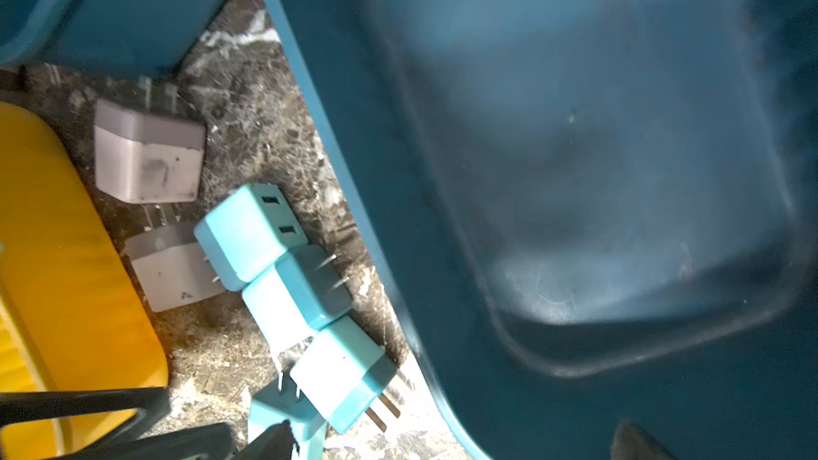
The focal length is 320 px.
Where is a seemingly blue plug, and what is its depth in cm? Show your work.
Pixel: (343, 372)
Edge pixels: (319, 411), (382, 352)
Size in pixels = √((382 - 319)² + (411 - 352)²) = 86 px
Real size ≈ 4.6 cm
Distance from the camera = focal length · real size / size in pixels = 320 · 4.6 / 86 = 17.1 cm
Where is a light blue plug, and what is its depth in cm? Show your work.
Pixel: (245, 234)
Edge pixels: (225, 200), (270, 264)
Size in pixels = √((270 - 225)² + (264 - 200)²) = 78 px
Real size ≈ 4.0 cm
Distance from the camera = focal length · real size / size in pixels = 320 · 4.0 / 78 = 16.4 cm
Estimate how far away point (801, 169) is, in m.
0.12
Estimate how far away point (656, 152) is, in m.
0.14
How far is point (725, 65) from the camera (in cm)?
12.8
